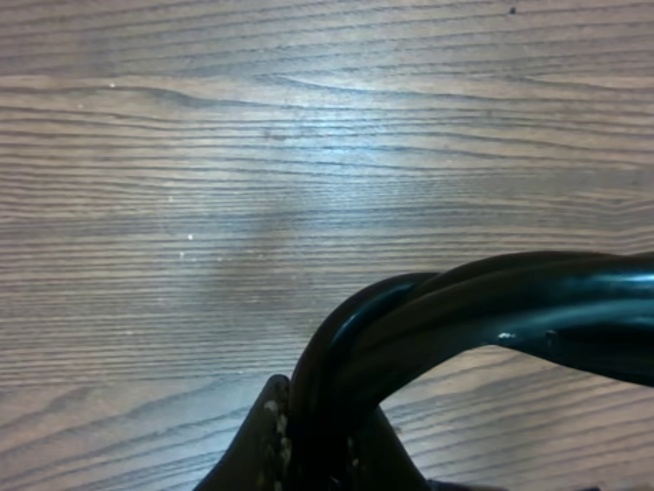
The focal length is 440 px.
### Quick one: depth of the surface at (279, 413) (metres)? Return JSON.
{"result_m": 0.075}

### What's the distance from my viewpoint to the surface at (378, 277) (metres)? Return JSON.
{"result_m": 0.253}

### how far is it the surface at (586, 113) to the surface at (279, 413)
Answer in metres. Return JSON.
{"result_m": 0.267}

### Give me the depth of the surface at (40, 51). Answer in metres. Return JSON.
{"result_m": 0.225}

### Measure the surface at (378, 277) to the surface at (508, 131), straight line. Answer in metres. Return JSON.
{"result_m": 0.113}

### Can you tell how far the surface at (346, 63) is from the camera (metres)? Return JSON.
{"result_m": 0.242}

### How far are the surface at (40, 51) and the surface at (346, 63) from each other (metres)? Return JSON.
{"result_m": 0.158}

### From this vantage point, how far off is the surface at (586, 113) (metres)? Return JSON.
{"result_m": 0.259}

